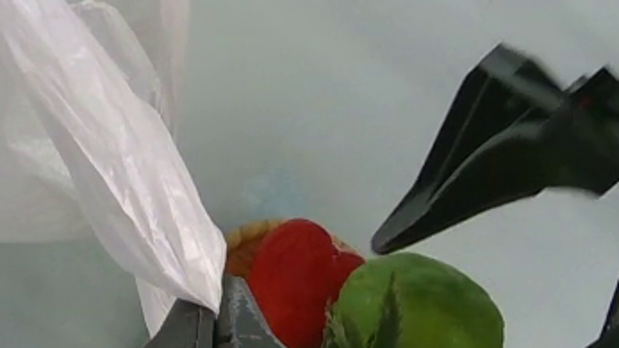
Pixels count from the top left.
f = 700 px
Still short of the red pepper at column 298, row 273 after the jaws advance 81 mm straight ahead? Return a boolean.
True
Could you work out how far sideways the hand needs to shift to line up with the red pepper at column 298, row 273? [mm] Leave out the unit. Positive means right.
+38
